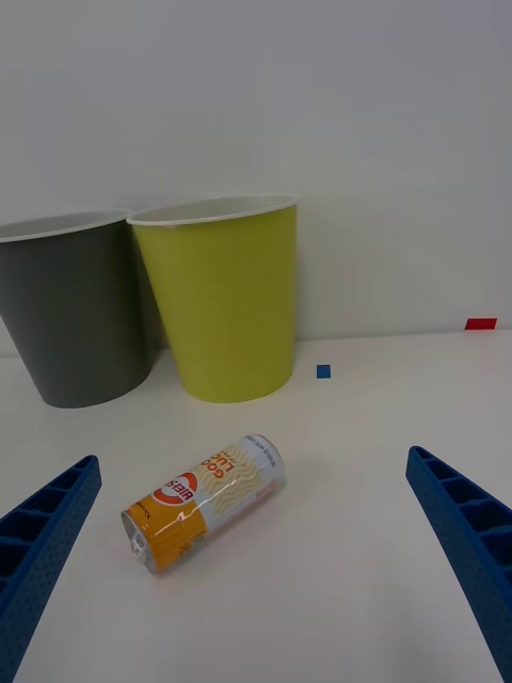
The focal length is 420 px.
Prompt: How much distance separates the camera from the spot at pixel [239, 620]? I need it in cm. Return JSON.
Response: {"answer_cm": 28.0}

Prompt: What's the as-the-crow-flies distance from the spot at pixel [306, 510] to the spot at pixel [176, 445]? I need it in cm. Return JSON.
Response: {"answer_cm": 16.6}

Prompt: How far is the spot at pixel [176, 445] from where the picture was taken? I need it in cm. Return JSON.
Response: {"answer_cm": 45.9}

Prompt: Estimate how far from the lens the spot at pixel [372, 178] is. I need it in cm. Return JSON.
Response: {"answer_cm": 55.9}

